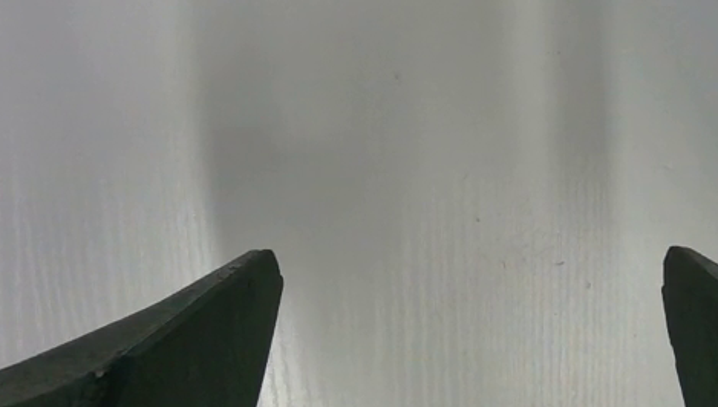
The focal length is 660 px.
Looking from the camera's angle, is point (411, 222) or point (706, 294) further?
point (411, 222)

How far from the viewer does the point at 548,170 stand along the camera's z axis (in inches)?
9.73

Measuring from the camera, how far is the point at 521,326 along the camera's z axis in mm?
251

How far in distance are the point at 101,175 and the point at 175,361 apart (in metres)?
0.154

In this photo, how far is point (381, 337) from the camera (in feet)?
0.821

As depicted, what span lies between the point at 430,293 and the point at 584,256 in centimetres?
6.2

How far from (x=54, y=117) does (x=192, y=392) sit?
0.531ft

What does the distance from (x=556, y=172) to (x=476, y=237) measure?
4.0 cm

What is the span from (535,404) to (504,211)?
0.077 m

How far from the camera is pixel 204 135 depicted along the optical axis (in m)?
0.243

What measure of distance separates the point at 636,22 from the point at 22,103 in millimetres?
222

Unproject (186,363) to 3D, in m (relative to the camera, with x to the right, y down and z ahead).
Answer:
(-0.026, 0.024, 0.108)

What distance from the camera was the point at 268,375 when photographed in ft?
0.820

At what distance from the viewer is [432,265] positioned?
9.79 inches

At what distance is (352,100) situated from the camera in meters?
0.243

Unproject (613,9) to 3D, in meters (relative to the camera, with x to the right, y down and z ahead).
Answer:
(0.099, -0.076, 0.243)

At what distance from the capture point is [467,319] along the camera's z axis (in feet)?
0.822

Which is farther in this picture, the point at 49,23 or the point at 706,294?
the point at 49,23

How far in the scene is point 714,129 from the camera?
24.8 centimetres

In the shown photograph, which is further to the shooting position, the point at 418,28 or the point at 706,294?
the point at 418,28

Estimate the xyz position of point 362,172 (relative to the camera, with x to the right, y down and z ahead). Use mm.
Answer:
(2, -12, 245)
